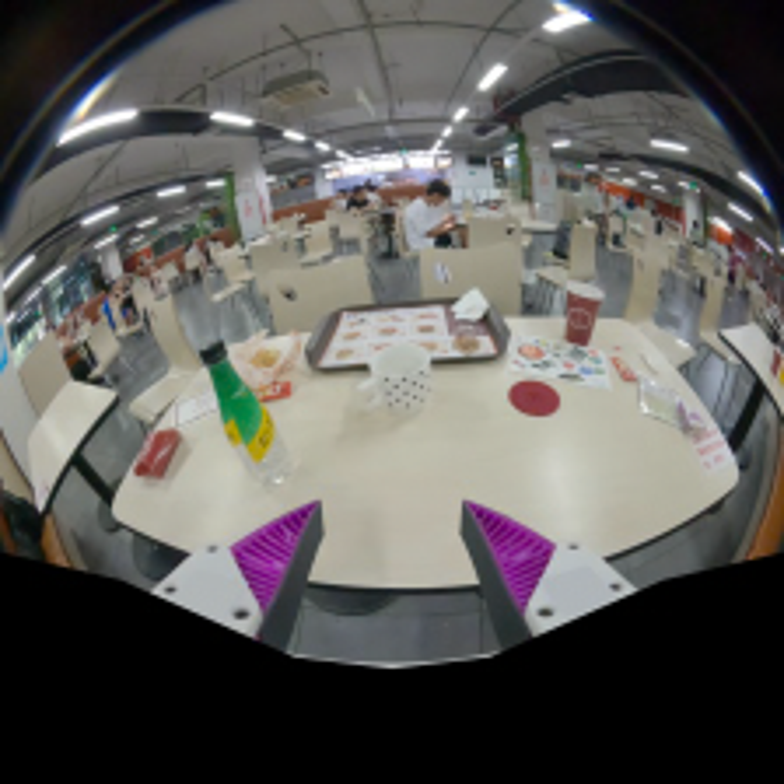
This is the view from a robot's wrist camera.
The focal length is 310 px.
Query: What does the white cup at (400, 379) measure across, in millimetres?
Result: 84
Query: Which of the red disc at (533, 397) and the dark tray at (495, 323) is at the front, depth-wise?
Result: red disc
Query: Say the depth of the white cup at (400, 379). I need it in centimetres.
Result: 41.6
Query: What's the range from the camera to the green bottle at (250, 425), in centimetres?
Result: 32.8
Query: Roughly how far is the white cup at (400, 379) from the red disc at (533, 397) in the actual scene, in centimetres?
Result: 22.8
